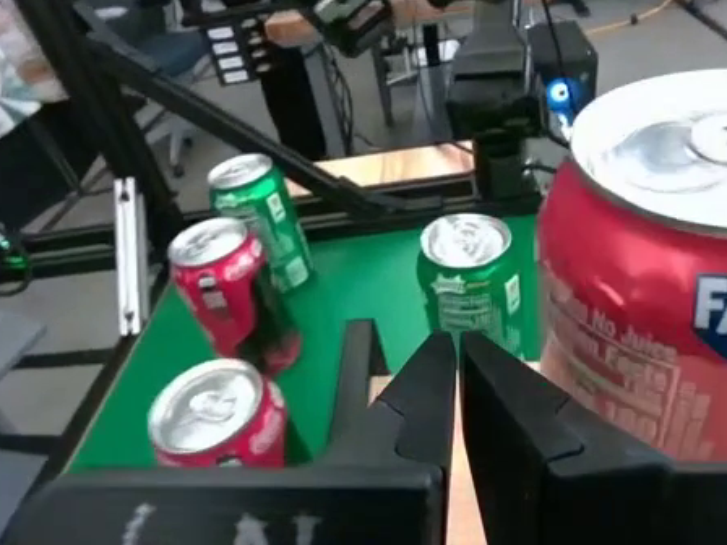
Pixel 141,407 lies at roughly 17.3 inches from the camera.
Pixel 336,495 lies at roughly 1.4 inches from the camera.
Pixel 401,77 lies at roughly 108.4 inches from the camera.
